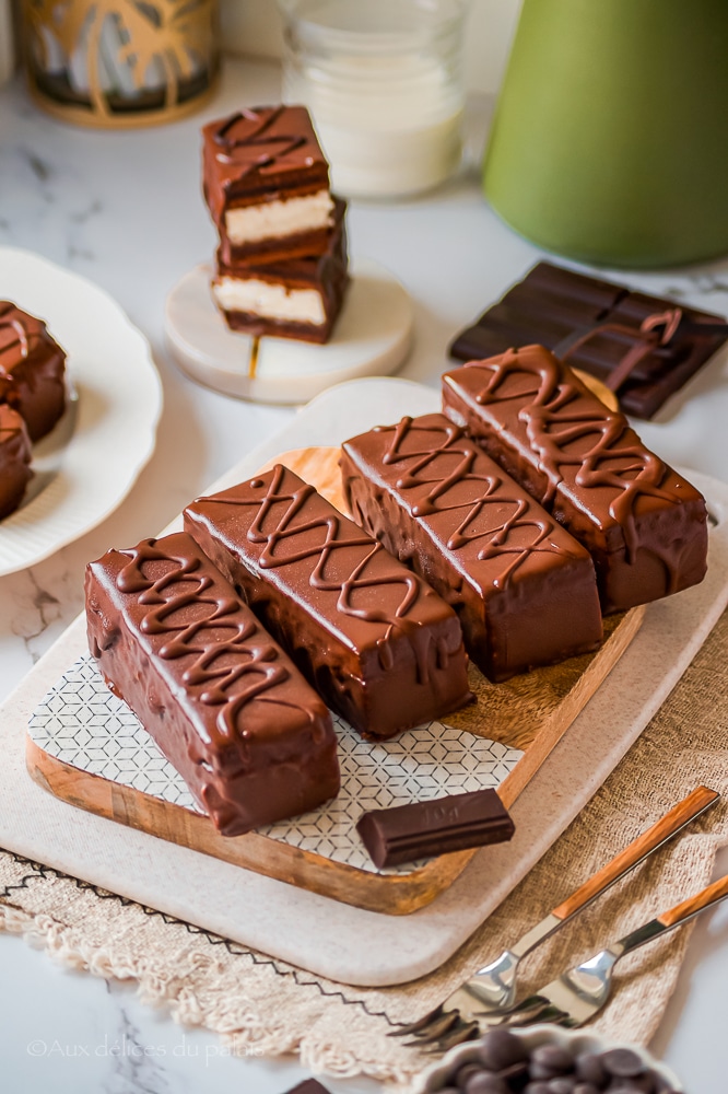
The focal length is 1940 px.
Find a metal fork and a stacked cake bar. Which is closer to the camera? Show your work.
Metal fork: at (504, 970), depth ≈ 53.0 cm
Stacked cake bar: at (274, 224), depth ≈ 73.9 cm
Compare the depths: 53.0 < 73.9
Closer to the camera: metal fork
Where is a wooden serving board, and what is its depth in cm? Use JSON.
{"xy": [372, 770], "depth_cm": 56.9}
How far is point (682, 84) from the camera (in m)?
0.755
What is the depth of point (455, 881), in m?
0.558
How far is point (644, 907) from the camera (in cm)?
55.3
